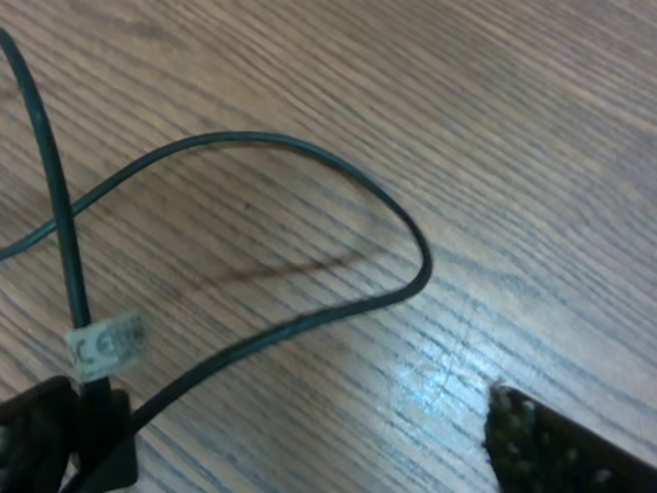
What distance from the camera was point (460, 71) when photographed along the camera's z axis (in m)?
0.196

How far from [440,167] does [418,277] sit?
0.153 ft

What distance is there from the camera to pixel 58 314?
6.50 inches

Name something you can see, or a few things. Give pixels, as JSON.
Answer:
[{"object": "small white label", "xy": [106, 347]}]

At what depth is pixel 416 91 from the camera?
0.192 meters

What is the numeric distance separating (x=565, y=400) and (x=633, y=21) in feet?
0.543

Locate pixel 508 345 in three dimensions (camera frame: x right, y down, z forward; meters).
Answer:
(0.069, 0.039, 0.179)

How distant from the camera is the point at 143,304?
0.553ft

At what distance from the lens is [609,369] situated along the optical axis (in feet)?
0.596

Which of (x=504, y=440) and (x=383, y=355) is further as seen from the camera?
(x=383, y=355)

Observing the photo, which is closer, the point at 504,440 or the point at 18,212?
the point at 504,440

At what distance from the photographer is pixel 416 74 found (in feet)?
0.636

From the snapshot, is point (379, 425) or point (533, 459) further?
point (379, 425)

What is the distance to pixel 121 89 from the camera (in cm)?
18.1

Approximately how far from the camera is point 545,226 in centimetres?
18.8

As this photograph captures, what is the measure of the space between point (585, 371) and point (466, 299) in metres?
0.053

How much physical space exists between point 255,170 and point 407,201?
0.063m

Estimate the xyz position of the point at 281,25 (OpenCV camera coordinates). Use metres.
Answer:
(-0.021, -0.096, 0.192)
